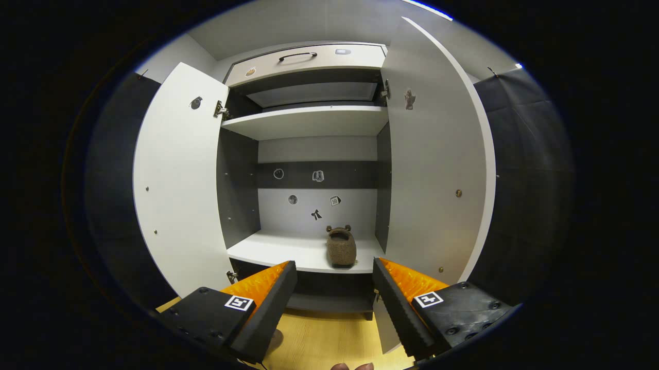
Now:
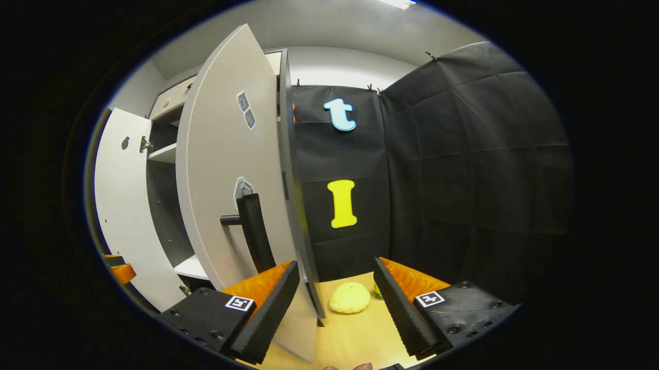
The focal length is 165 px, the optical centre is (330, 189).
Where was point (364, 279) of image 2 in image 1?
hidden
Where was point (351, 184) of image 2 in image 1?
hidden
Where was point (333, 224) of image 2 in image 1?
hidden
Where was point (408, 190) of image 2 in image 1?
hidden
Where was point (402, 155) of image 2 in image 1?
hidden
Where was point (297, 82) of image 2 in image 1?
hidden
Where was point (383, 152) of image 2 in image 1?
hidden
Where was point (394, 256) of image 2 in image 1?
hidden
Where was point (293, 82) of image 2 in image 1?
hidden
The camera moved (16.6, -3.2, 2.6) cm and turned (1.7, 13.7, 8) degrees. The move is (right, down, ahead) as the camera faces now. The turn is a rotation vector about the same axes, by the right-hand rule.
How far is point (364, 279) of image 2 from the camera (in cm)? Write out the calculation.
In image 1: hidden, so can't triangulate
Depth ≈ 77.0 cm
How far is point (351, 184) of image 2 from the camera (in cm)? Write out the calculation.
In image 1: hidden, so can't triangulate
Depth ≈ 96.5 cm
